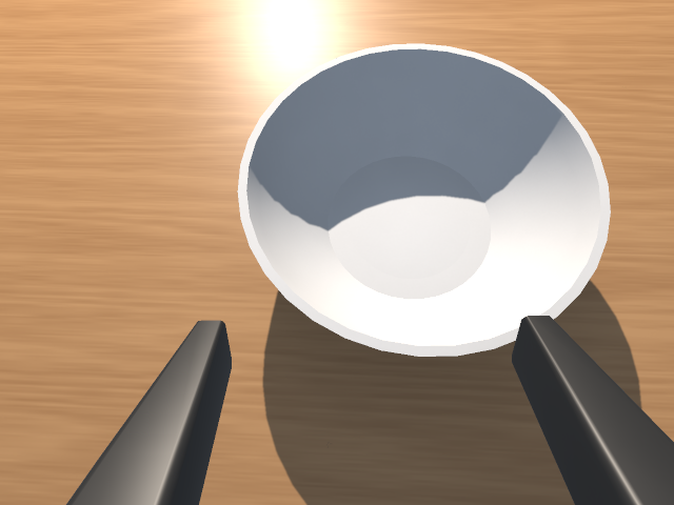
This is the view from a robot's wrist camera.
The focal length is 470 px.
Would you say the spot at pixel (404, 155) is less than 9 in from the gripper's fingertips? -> yep
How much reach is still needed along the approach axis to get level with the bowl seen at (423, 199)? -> about 3.1 in
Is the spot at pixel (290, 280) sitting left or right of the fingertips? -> left
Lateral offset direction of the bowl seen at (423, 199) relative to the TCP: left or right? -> right
